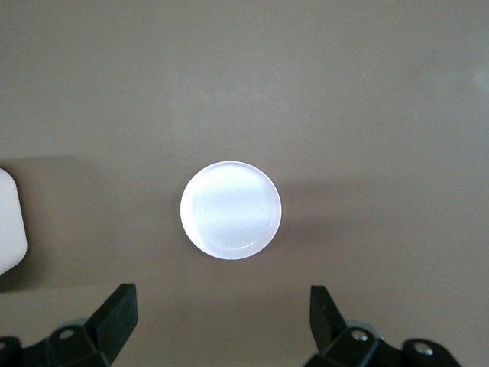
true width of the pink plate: 186 millimeters
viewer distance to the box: 518 millimeters
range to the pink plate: 560 millimeters
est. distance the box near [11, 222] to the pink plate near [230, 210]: 388 millimeters
